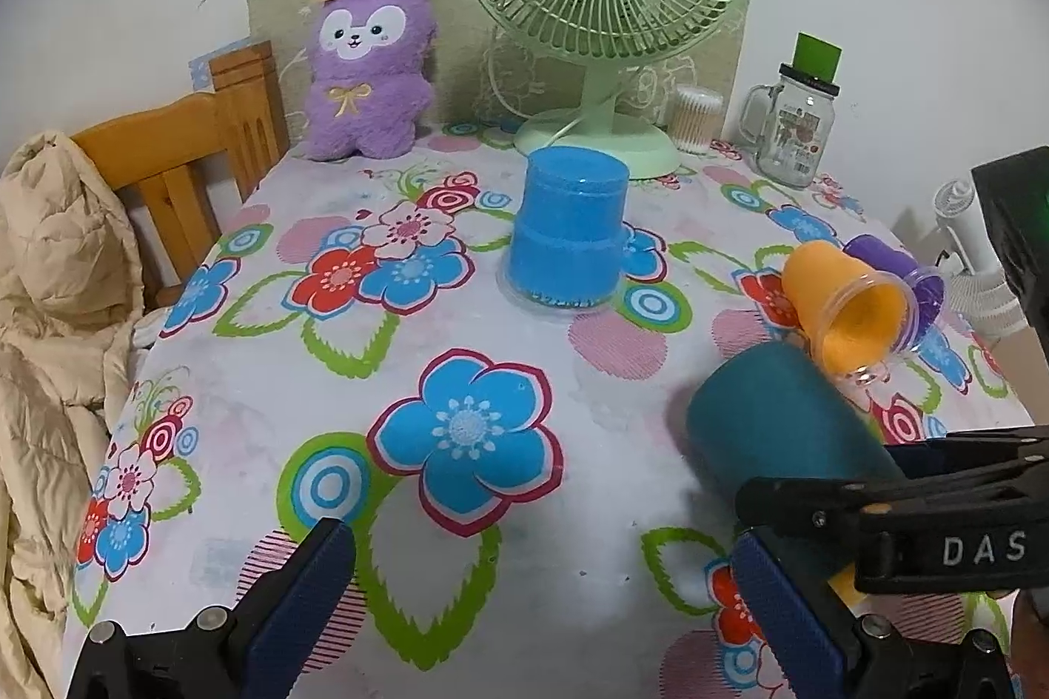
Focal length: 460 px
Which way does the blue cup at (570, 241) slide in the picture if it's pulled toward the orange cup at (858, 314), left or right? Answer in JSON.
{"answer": "right"}
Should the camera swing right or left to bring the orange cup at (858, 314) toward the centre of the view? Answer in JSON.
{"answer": "right"}
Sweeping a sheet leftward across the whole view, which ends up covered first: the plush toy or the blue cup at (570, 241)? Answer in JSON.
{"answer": "the blue cup"}
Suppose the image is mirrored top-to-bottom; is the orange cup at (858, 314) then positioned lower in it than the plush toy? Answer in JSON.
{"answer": "no"}
